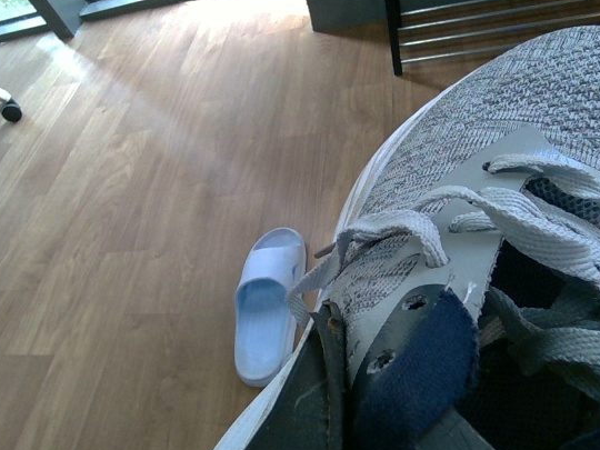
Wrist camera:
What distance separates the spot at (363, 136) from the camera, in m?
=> 0.840 m
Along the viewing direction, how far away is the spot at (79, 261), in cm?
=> 86.8 cm
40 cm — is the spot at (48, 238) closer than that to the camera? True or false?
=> false
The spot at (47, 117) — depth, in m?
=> 1.250 m
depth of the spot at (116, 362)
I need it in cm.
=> 71.2 cm
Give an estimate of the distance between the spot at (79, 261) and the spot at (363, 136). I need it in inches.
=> 23.8 in
